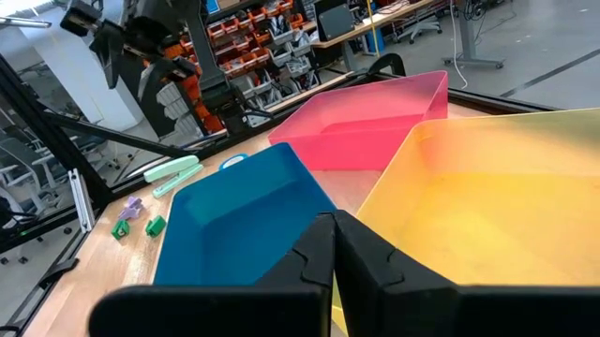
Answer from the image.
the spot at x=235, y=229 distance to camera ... 43.3 cm
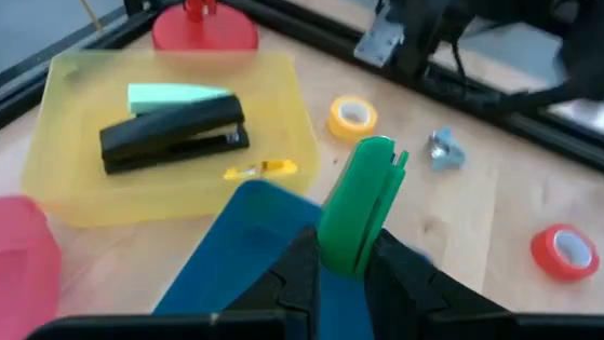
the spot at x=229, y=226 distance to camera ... 31.4 cm
